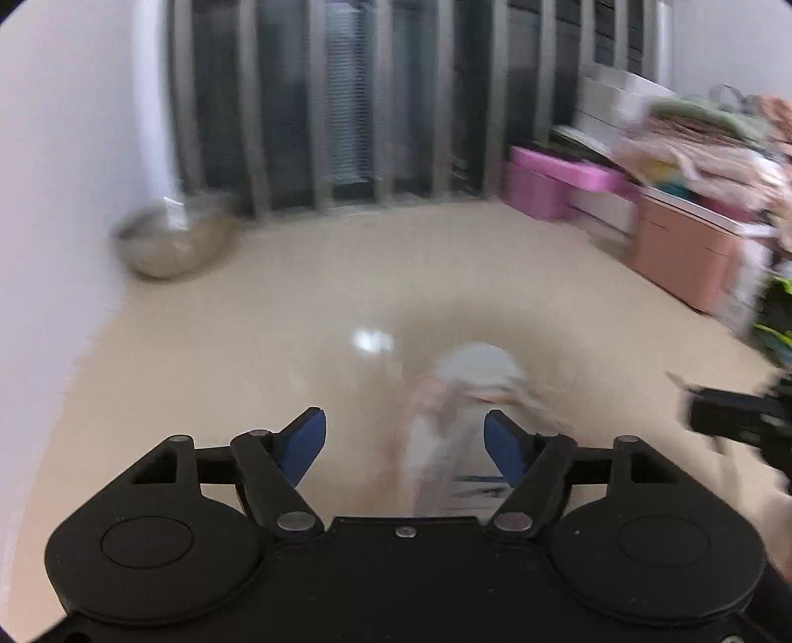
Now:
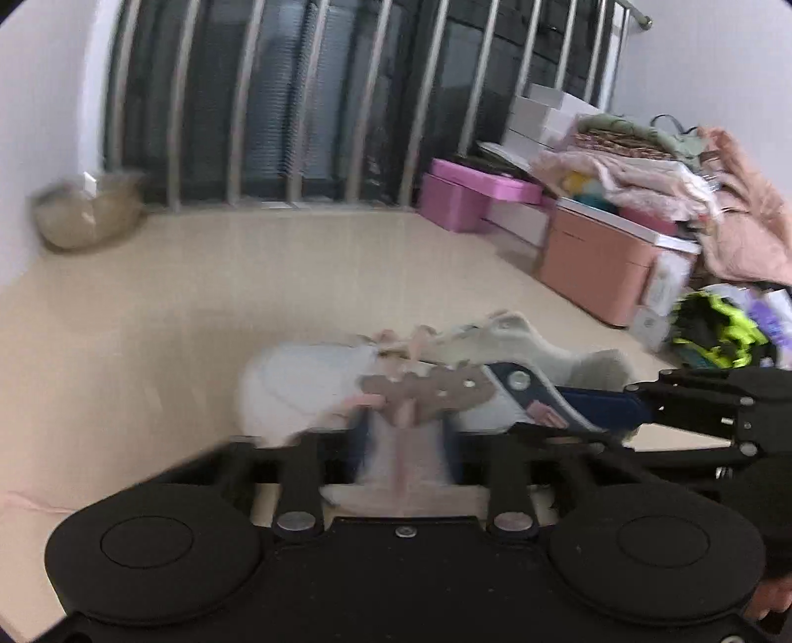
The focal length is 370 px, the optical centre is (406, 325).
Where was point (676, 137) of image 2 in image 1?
[743, 118]
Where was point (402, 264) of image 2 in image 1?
[506, 263]
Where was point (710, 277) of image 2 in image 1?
[782, 254]
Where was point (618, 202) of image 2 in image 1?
[699, 192]
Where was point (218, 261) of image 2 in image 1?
[328, 276]
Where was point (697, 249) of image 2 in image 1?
[771, 231]
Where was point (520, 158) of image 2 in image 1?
[597, 142]
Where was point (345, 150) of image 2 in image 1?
[426, 146]
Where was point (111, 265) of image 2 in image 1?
[214, 288]
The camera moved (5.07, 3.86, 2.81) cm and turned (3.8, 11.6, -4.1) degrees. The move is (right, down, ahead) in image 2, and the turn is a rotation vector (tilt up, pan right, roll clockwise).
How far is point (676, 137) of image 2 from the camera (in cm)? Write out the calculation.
Same point in image 1: (743, 118)
Lens distortion: too large to triangulate
Depth ≈ 42.0 cm
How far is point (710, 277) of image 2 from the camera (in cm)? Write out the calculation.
Same point in image 1: (782, 254)
Lens distortion: too large to triangulate
Depth ≈ 54.9 cm
